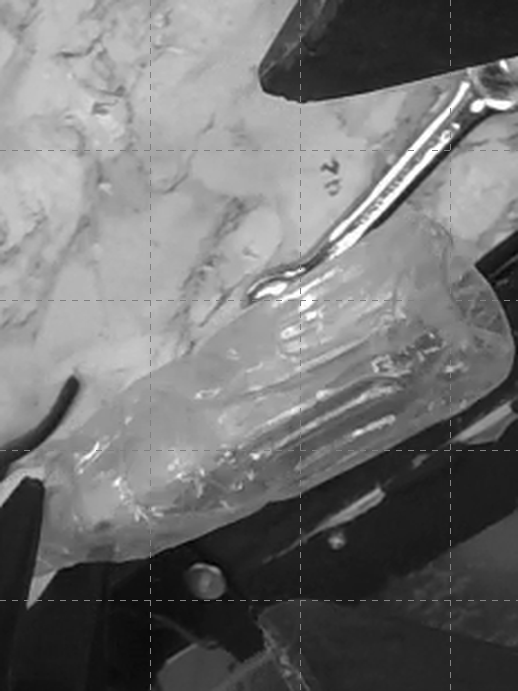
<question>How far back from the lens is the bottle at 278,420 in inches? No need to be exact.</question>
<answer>around 11 inches</answer>
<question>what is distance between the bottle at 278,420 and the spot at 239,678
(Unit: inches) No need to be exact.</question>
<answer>around 17 inches</answer>
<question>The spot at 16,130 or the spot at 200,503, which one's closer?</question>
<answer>the spot at 200,503</answer>
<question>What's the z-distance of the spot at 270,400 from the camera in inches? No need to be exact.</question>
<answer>around 11 inches</answer>
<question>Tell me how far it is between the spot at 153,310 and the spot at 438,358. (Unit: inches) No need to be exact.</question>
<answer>around 12 inches</answer>
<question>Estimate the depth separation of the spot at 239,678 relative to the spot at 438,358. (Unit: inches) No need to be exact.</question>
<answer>around 16 inches</answer>
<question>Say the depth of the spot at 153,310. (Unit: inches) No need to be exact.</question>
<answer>around 21 inches</answer>
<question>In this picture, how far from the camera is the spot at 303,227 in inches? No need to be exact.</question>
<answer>around 20 inches</answer>
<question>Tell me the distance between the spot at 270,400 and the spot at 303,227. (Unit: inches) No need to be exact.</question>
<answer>around 9 inches</answer>
